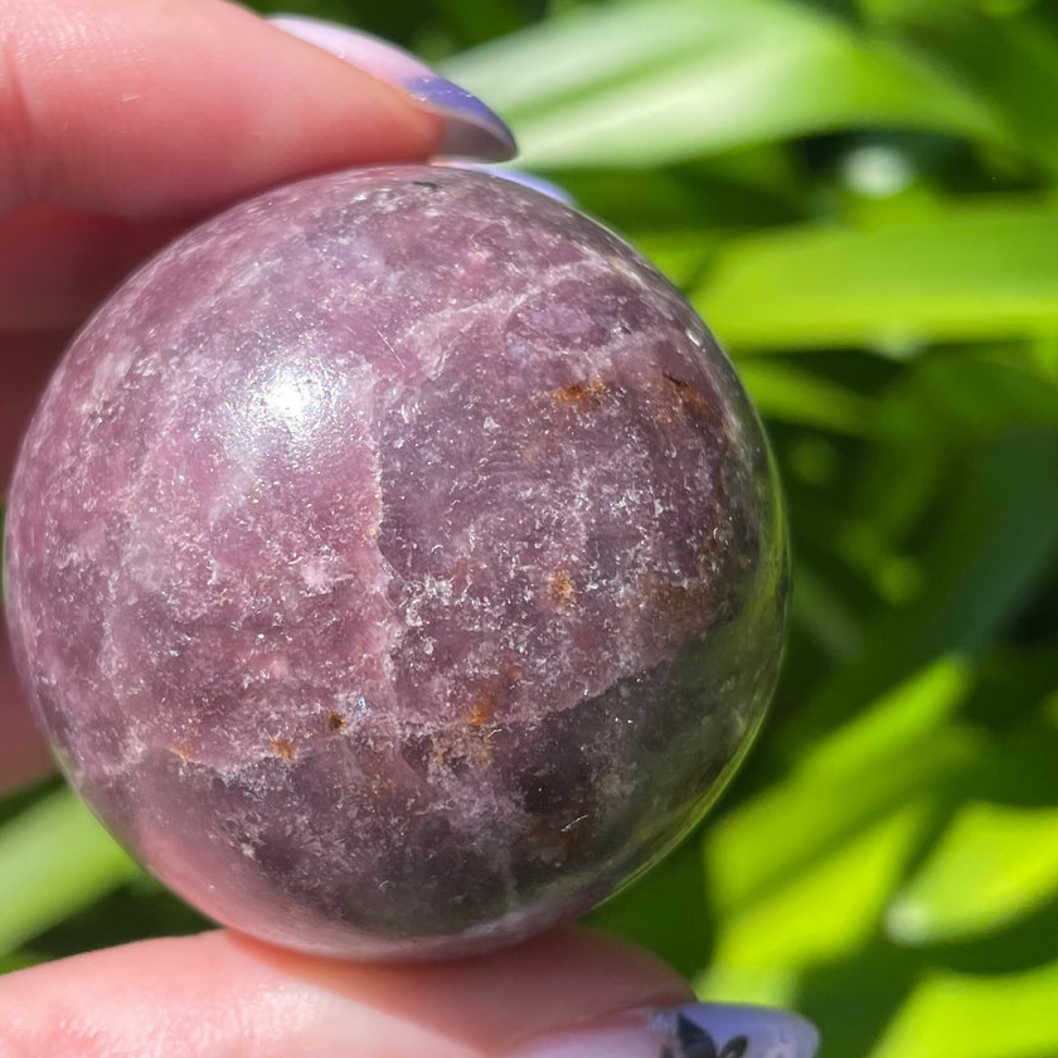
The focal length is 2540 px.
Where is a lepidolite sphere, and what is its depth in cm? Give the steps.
Position in the image: (393, 561)
Edge pixels: (387, 954), (408, 175)
Apparent size = √((408 − 387)² + (954 − 175)²) = 779 px
Physical size ≈ 5.3 cm
Depth = focal length × physical size / apparent size = 2540 × 5.3 / 779 = 17.3 cm
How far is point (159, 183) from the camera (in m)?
0.22
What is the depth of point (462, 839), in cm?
17.1
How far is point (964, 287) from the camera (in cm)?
20.6
